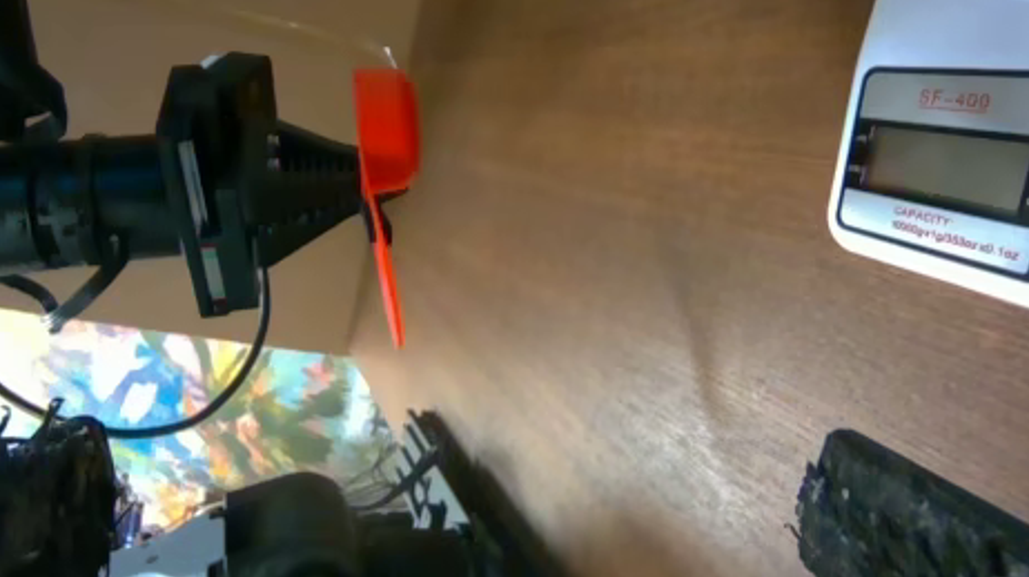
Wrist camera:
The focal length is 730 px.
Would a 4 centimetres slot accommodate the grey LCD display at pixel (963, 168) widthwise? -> yes
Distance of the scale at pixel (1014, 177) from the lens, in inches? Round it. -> roughly 8 inches
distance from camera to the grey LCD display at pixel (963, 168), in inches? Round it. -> roughly 8 inches
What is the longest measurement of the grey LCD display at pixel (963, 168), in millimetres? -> roughly 48 millimetres
